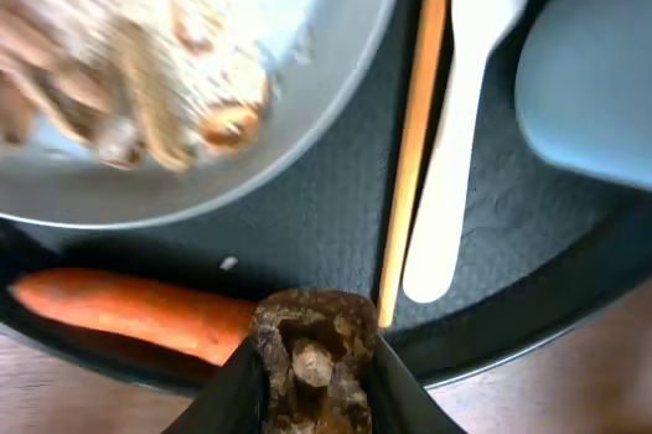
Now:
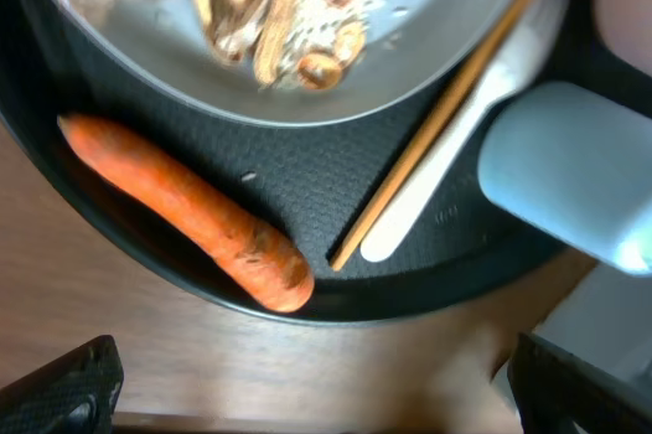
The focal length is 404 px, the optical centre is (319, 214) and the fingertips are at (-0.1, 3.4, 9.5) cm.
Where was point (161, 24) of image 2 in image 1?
[59, 161]
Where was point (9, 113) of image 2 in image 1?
out of view
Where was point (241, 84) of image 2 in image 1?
[160, 181]
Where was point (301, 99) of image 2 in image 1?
[234, 163]
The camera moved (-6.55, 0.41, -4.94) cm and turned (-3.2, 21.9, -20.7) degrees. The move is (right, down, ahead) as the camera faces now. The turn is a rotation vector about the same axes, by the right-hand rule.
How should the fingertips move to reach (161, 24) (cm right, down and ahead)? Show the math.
In image 1: (59, 161)
Lens distortion: small
With the camera's turn undone = (59, 161) rotated by (3.2, -21.9, 20.7) degrees = (-189, -55)
Disparity in x = -189 - 161 = -350 px
Pixels from centre = -189 - 319 = -508 px
Depth = (focal length × move right - pixels from centre × move ahead) / disparity = (404 × (-6.55) - (-508) × (-4.94)) / (-350) = (-2646.2 - 2509.52) / (-350) = -5155.72 / (-350) = 14.7 cm
Right of the camera = (x - centre x) × depth / focal length = (161 - 319) × 14.7 / 404 = -5.7 cm
Down from the camera = (y - centre y) × depth / focal length = (24 - 214) × 14.7 / 404 = -6.9 cm
Offset = (right, down, depth) - fingertips = (-5.7, -6.9, 14.7) - (-0.1, 3.4, 9.5) = (-5.6, -10.3, 5.2) cm
Between the fingers? no
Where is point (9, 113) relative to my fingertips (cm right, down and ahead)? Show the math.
In image 1: out of view, so can't triangulate
Depth by eye ≈ 13.5 cm
Right of the camera = (x - centre x) × depth / focal length = (9 - 319) × 13.5 / 404 = -10.4 cm
Down from the camera = (y - centre y) × depth / focal length = (113 - 214) × 13.5 / 404 = -3.4 cm
Offset = (right, down, depth) - fingertips = (-10.4, -3.4, 13.5) - (-0.1, 3.4, 9.5) = (-10.3, -6.8, 4.0) cm
Between the fingers? no
